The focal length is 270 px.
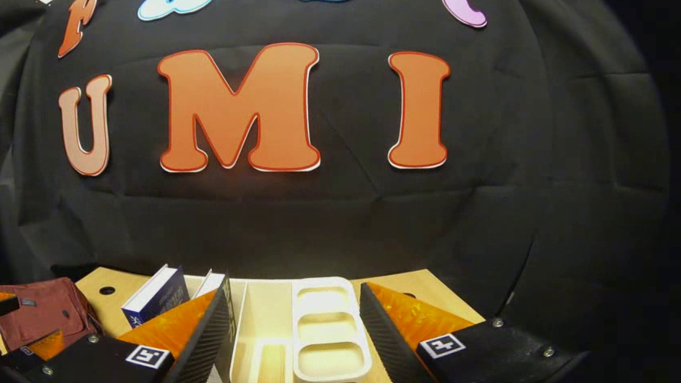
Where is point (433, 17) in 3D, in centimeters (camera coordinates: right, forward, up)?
(27.5, 49.2, 48.4)

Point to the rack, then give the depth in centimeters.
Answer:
(264, 331), 42.8 centimeters

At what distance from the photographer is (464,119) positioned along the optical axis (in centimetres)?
56.7

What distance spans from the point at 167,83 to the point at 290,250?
52.9cm

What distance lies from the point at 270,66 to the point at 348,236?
46.2 cm

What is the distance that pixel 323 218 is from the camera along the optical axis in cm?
58.3

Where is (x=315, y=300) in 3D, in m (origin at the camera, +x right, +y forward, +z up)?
(-0.032, 0.380, -0.196)

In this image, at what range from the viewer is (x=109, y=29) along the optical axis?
34.6 centimetres

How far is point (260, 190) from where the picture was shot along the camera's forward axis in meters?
0.529

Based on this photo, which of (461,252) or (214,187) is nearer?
(214,187)

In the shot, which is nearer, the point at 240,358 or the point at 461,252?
the point at 240,358

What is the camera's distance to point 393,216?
24.16 inches

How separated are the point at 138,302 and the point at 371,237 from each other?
520mm

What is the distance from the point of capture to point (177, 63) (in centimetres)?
41.6

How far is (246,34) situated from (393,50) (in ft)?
1.061

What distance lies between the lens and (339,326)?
32.6 centimetres

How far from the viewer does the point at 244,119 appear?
46.9 centimetres

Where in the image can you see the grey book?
(226, 331)
